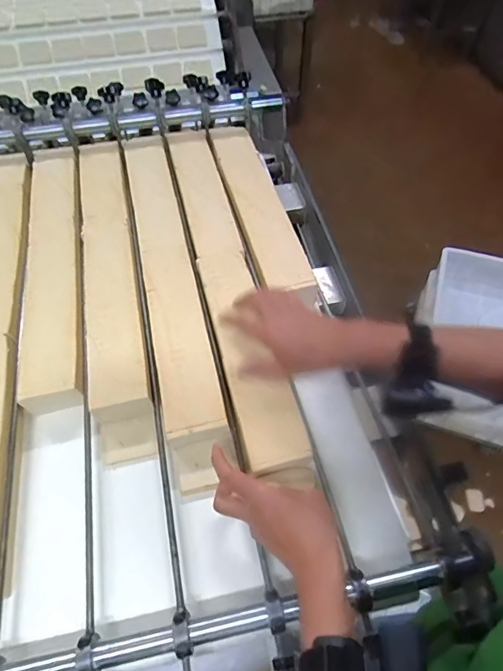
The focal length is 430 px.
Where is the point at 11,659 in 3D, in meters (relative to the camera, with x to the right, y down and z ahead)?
(-0.242, 0.327, 0.429)

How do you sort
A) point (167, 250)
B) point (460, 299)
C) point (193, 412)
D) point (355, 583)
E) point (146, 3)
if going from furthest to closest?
point (460, 299), point (146, 3), point (167, 250), point (193, 412), point (355, 583)

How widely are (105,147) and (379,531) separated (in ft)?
2.689

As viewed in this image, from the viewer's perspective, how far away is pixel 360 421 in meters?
0.571

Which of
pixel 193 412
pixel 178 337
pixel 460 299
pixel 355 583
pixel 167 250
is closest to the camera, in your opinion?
pixel 355 583

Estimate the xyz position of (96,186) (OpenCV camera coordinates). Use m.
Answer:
(-0.281, -0.271, 0.771)

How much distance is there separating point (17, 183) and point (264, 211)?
1.498 feet

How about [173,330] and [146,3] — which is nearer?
[173,330]

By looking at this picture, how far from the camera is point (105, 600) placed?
47.2cm

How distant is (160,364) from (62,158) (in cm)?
52.1

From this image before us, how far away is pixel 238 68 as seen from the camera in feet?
4.297

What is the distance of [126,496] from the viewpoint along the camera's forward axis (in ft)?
1.754

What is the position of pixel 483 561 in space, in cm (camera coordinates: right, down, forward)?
(25.1, 24.4, 45.9)

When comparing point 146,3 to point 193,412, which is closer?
point 193,412

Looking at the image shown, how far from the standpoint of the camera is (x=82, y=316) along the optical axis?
2.061 feet

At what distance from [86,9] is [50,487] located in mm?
1281

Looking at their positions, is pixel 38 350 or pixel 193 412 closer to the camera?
pixel 193 412

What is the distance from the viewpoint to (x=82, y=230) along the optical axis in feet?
2.383

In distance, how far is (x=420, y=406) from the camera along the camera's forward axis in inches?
17.81

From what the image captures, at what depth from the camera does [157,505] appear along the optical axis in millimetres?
529

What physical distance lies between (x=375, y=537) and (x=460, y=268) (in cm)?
155.8

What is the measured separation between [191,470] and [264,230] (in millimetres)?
397

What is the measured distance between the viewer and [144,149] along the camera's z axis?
2.675ft
